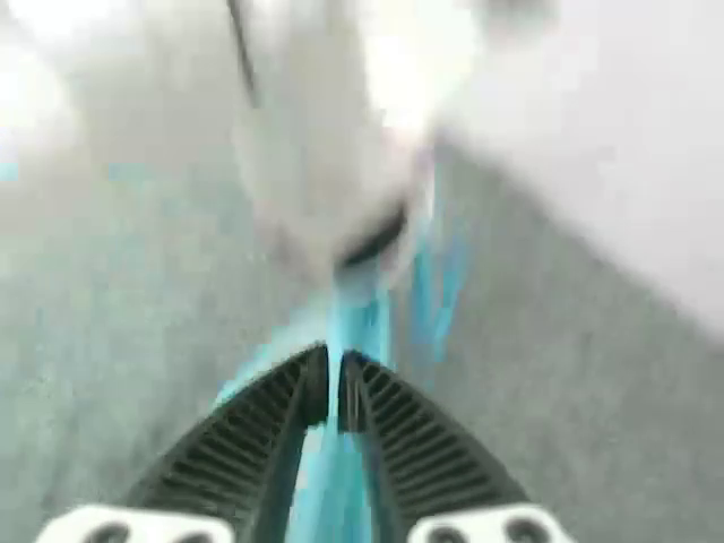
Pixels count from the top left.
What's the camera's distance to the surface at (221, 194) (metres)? around 0.373m
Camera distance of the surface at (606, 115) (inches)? around 14.8in
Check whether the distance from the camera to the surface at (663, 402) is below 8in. no
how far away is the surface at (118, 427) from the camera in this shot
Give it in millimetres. around 272mm
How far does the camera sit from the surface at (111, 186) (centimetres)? around 35.7cm
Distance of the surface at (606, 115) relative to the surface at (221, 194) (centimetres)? around 28.9cm
